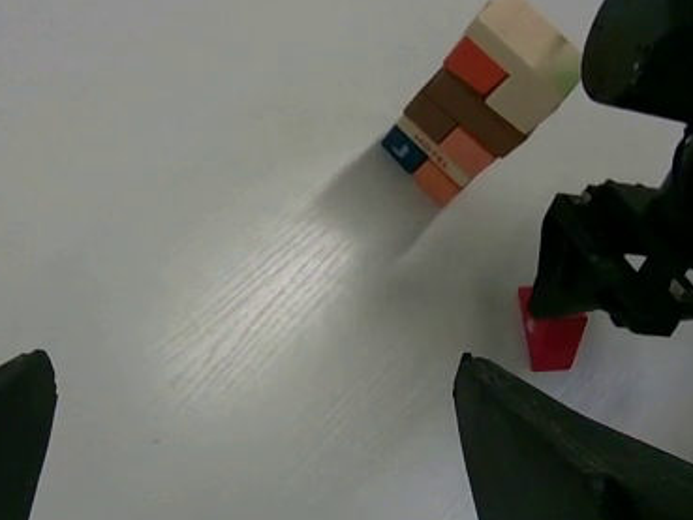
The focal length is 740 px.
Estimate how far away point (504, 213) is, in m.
0.51
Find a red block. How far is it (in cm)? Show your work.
Position in the image: (551, 338)
Endpoints: (524, 329), (585, 329)
Apparent span = 585 - 524 = 61 px
Real span ≈ 3.8 cm
Depth = focal length × real span / apparent span = 740 × 3.8 / 61 = 46.1 cm
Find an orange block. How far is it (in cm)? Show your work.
Position in the image: (468, 61)
Endpoints: (453, 49), (498, 86)
Apparent span = √((498 - 453)² + (86 - 49)²) = 58 px
Real span ≈ 3.1 cm
Depth = focal length × real span / apparent span = 740 × 3.1 / 58 = 39.6 cm
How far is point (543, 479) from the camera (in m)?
0.10
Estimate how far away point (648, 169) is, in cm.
54.4
